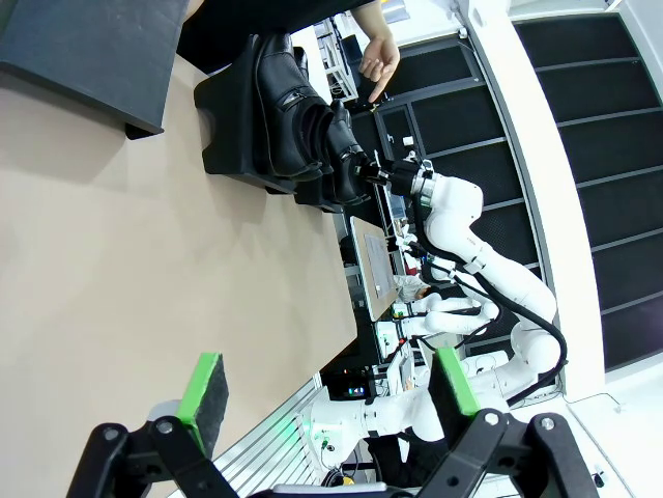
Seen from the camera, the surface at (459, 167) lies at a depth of 4800 millimetres.
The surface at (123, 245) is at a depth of 361 millimetres.
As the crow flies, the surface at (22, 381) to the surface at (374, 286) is 2087 millimetres.
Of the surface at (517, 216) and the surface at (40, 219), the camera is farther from the surface at (517, 216).
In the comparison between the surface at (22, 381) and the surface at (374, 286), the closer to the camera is the surface at (22, 381).
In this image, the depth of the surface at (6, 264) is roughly 219 millimetres.
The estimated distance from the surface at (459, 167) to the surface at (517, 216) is 1023 millimetres.
